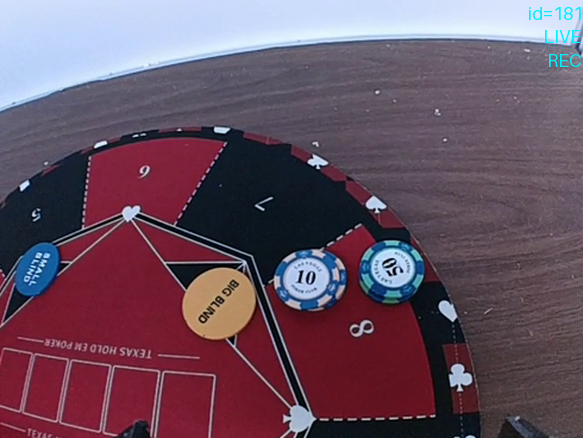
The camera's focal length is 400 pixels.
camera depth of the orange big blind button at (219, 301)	24.8 centimeters
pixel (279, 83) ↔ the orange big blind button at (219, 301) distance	22.8 centimeters
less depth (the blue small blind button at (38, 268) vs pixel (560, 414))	pixel (560, 414)
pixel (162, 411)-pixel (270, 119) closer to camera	pixel (162, 411)
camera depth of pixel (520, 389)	19.4 centimeters
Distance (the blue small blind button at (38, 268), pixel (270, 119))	23.6 centimeters
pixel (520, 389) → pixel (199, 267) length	22.0 centimeters
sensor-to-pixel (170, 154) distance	33.9 centimeters
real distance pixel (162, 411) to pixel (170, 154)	21.2 centimeters
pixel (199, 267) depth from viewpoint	26.9 centimeters
